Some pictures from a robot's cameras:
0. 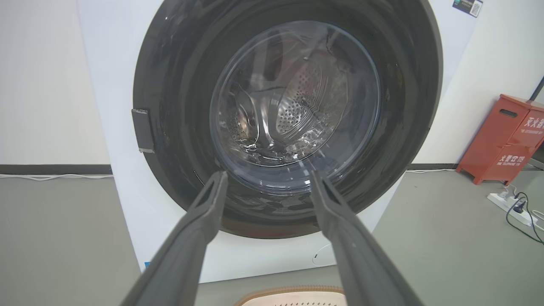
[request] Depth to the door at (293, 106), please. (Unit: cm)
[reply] ~37.3 centimetres
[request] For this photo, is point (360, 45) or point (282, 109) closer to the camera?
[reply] point (360, 45)
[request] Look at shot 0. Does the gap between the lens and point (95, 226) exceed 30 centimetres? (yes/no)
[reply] yes
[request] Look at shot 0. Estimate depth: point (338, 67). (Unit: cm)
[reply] ~33.8 centimetres
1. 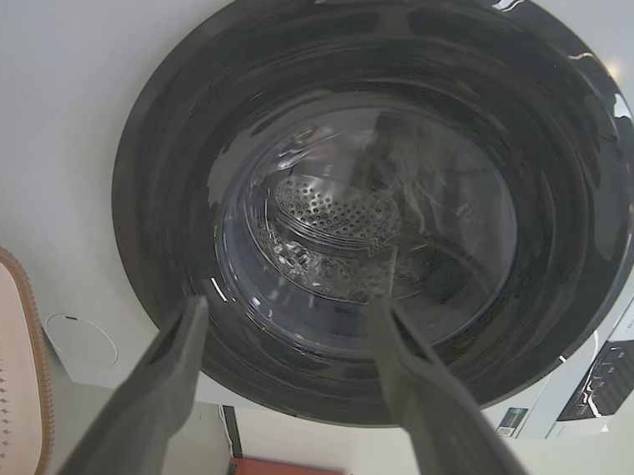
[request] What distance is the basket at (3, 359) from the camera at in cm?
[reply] ~38.0 centimetres
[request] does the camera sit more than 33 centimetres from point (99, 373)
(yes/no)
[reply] yes
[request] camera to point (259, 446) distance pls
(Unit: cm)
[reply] ~137.9 centimetres
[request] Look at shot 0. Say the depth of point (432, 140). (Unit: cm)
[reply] ~101.6 centimetres
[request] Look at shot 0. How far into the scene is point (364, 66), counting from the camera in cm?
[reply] ~32.9 centimetres
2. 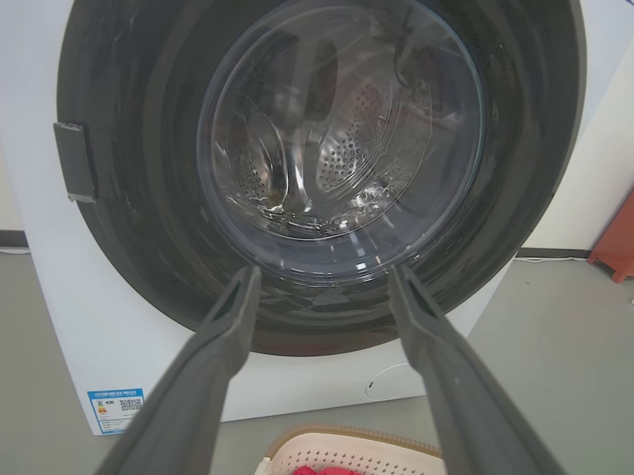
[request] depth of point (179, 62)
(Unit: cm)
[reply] ~24.1 centimetres
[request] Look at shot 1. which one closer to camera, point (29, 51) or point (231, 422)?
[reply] point (29, 51)
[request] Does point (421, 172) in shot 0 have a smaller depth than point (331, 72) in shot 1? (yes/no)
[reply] no
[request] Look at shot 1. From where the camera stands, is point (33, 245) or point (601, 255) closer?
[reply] point (601, 255)
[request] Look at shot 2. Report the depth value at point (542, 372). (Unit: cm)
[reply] ~70.8 centimetres
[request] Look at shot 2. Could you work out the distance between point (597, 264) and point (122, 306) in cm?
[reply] ~149.5 centimetres
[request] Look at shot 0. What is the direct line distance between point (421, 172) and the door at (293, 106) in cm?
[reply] ~108.4 centimetres
